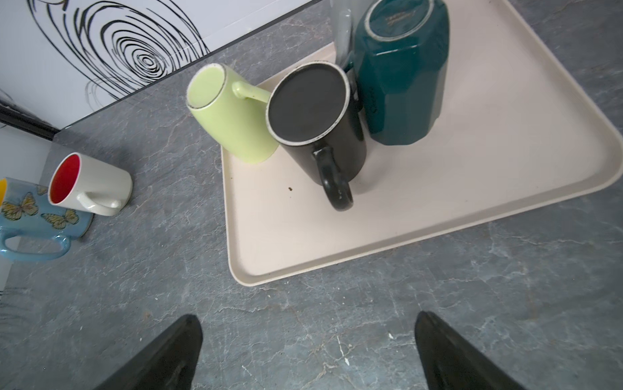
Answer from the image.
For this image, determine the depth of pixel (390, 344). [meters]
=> approx. 0.209 meters
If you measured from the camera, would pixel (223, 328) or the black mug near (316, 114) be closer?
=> the black mug near (316, 114)
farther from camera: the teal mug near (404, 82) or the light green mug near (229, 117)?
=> the light green mug
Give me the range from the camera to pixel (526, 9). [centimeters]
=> approx. 24.6 centimeters
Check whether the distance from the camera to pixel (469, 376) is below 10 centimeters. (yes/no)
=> yes
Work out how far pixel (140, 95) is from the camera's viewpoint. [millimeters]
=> approx. 500 millimeters
